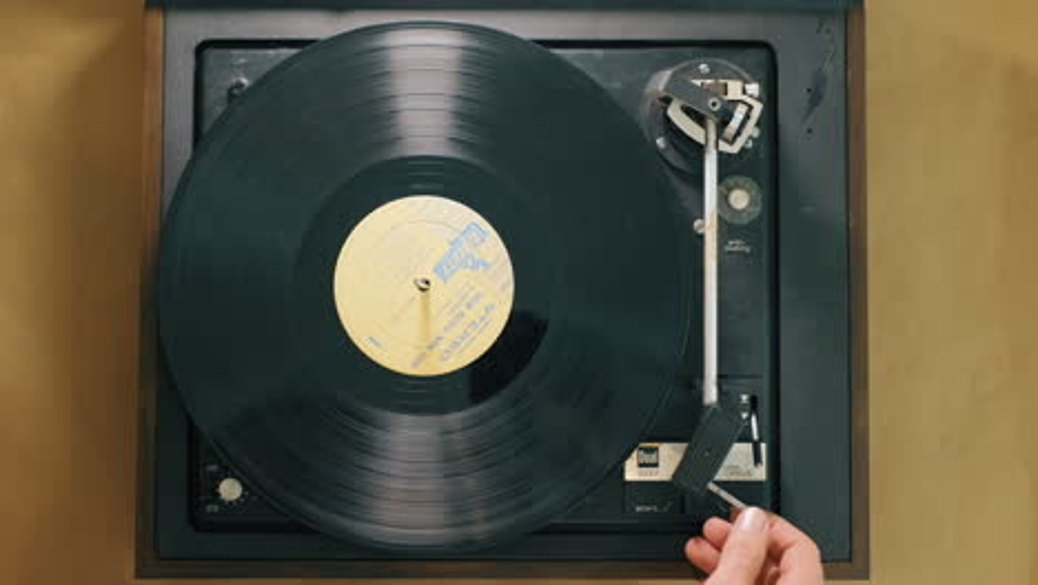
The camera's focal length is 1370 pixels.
<question>What depth does the camera see the surface at x=54, y=366 at, in centimetres? A rough figure will do. Leave out the unit.</question>
<answer>80</answer>
<question>Looking at this photo, what's the depth of the black vinyl record at pixel x=524, y=368, in centimetres? A rough figure will do. Leave out the unit.</question>
<answer>78</answer>
<question>What depth would a depth sensor at the camera report for the surface at x=934, y=293, in centimetres? A rough figure will do. Leave out the unit.</question>
<answer>92</answer>
<question>The surface at x=934, y=293 from the black vinyl record at pixel x=524, y=368, distance, in centimetres? A rough figure will do. Leave out the unit.</question>
<answer>31</answer>
<question>How far from the camera would you say the surface at x=245, y=34 is, in centimetres? A rough figure will do. Leave out the unit.</question>
<answer>83</answer>
